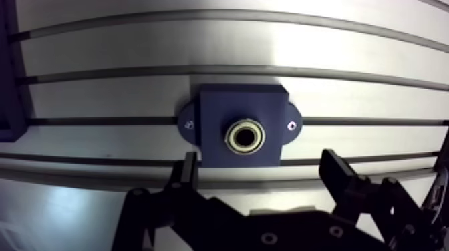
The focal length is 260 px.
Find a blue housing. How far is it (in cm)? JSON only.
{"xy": [220, 107], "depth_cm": 21.3}
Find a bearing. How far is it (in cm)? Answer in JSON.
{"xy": [245, 135], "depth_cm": 22.2}
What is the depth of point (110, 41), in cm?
20.9
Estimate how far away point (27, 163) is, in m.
0.272
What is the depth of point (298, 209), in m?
0.287
